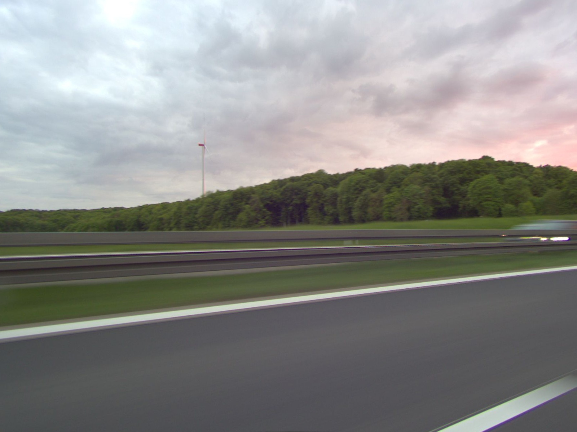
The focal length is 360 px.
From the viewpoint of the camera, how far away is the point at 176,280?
7.54m

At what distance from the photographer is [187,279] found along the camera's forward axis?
7.18m

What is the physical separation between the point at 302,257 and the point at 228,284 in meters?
1.65

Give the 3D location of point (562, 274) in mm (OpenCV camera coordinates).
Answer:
(7579, 1550, 9653)

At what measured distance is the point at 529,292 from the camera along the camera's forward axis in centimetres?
711

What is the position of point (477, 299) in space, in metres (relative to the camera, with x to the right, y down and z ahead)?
(3.52, 1.49, 6.51)

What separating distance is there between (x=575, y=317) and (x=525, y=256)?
8030mm

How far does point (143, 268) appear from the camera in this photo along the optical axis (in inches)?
236

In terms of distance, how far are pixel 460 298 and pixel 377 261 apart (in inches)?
109

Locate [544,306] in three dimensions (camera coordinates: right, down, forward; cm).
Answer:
(441, 150, 599)

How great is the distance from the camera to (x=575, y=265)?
1151 centimetres

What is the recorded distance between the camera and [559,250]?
14.6 metres

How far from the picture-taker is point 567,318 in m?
5.43

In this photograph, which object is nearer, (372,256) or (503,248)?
(372,256)

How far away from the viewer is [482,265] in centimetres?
1021

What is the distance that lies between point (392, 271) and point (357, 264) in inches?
33.5

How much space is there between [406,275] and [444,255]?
6.29 ft

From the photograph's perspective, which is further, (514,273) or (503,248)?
(503,248)

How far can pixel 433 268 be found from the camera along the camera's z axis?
32.7 feet

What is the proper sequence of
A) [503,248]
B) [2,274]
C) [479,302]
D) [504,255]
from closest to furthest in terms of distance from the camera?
[2,274] < [479,302] < [503,248] < [504,255]

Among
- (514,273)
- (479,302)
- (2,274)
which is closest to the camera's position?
(2,274)

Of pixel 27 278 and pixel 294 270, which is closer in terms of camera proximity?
pixel 27 278

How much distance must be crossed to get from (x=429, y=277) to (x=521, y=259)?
229 inches
